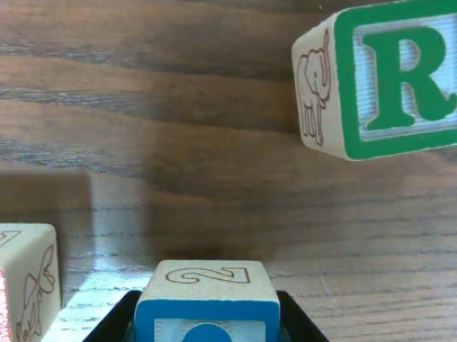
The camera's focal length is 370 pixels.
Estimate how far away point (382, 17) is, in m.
0.070
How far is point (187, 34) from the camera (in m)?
0.098
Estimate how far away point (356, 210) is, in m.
0.109
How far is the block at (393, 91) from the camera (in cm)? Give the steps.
Physical size: about 2.9 cm
Endpoints: (381, 5), (402, 152)
Apparent size = sqrt((402 - 381)^2 + (152 - 5)^2) = 148 px
Depth = focal length * physical size / apparent size = 370 * 2.9 / 148 = 7.2 cm
